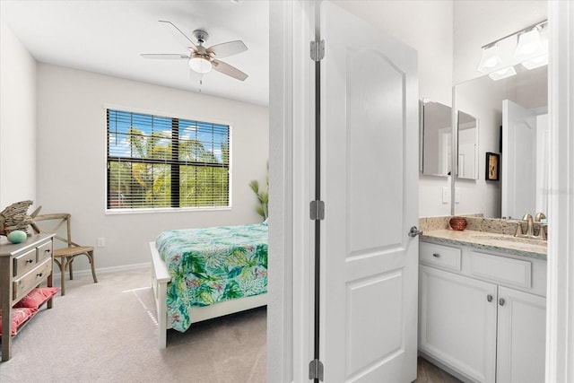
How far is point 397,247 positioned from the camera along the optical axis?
1579mm

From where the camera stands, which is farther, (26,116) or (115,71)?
(115,71)

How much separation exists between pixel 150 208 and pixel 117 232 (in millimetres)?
544

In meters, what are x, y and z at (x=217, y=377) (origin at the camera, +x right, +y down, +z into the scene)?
(-0.43, 1.15, 1.73)

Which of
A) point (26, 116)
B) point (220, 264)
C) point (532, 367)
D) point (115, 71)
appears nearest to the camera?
point (532, 367)

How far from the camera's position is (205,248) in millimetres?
2268

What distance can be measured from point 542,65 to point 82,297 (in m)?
4.45

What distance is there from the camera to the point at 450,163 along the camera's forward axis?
7.21 feet

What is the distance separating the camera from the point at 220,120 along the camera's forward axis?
4.72 metres

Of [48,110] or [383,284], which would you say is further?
[48,110]

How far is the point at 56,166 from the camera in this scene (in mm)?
3533

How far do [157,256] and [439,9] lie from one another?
3150 millimetres

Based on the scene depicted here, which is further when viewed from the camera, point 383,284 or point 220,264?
point 220,264

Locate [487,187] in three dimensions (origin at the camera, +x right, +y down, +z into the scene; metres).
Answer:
(1.50, -0.03, 2.08)

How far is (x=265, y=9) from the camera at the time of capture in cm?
245

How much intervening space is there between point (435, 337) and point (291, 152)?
150cm

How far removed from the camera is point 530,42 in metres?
1.82

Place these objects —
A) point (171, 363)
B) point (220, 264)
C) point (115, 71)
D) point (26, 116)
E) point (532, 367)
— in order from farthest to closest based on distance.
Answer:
point (115, 71) → point (26, 116) → point (220, 264) → point (171, 363) → point (532, 367)

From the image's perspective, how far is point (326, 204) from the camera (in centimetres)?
128

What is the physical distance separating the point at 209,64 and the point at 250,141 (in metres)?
2.33

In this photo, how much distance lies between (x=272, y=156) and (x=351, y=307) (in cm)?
84

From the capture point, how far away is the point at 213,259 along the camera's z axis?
87.4 inches

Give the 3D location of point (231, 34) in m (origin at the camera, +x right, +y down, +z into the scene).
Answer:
(-0.56, -1.60, 2.84)
